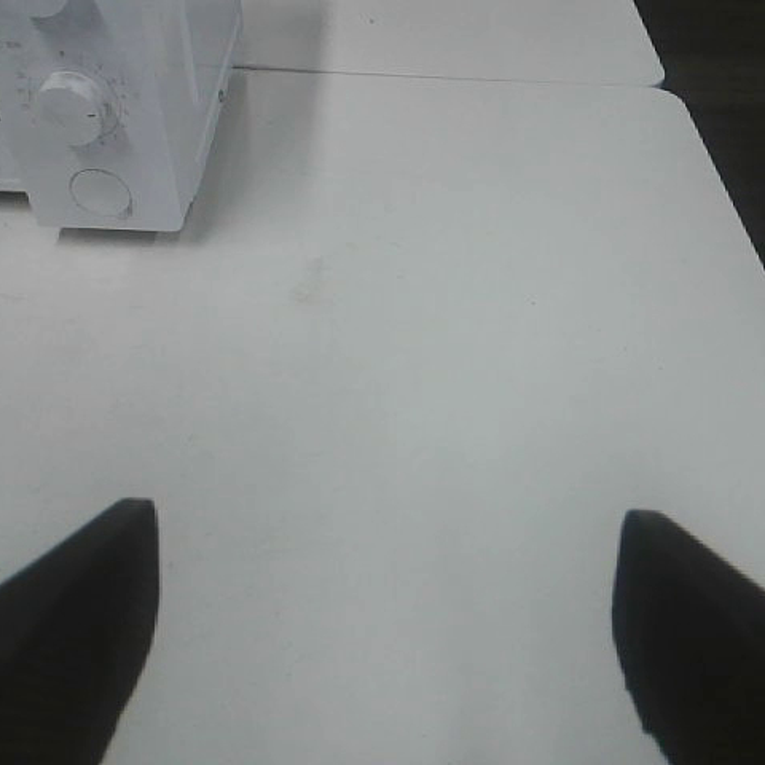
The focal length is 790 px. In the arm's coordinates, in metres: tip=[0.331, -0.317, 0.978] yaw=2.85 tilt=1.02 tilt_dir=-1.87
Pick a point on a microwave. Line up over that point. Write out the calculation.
Microwave: at (80, 104)
Spot straight below the gripper: below the image
Error right in the image ≈ -0.164 m
Error up in the image ≈ 0.326 m
Image right, in the arm's axes = (cos(yaw), sin(yaw)) = (cos(2.85), sin(2.85)) = (-0.958, 0.287)
Image up, in the arm's axes = (-sin(yaw), cos(yaw)) = (-0.287, -0.958)
Move = error right * image right + error up * image up = -0.164 * (-0.958, 0.287) + 0.326 * (-0.287, -0.958) = (0.064, -0.359) m
Goal = tip + move = (0.331, -0.317) + (0.064, -0.359) = (0.395, -0.676) m
Distance to move = sqrt(0.064^2 + (-0.359)^2) = 0.365 m
Lined up already (within 0.02 m)? 0.365 >= 0.02, so no
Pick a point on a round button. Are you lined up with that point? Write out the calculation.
Round button: at (101, 192)
Spot straight below the gripper: below the image
Error right in the image ≈ -0.172 m
Error up in the image ≈ 0.335 m
Image right, in the arm's axes = (cos(yaw), sin(yaw)) = (cos(2.85), sin(2.85)) = (-0.958, 0.287)
Image up, in the arm's axes = (-sin(yaw), cos(yaw)) = (-0.287, -0.958)
Move = error right * image right + error up * image up = -0.172 * (-0.958, 0.287) + 0.335 * (-0.287, -0.958) = (0.069, -0.370) m
Goal = tip + move = (0.331, -0.317) + (0.069, -0.370) = (0.400, -0.687) m
Distance to move = sqrt(0.069^2 + (-0.370)^2) = 0.376 m
Lined up (within 0.02 m)? 0.376 >= 0.02, so no
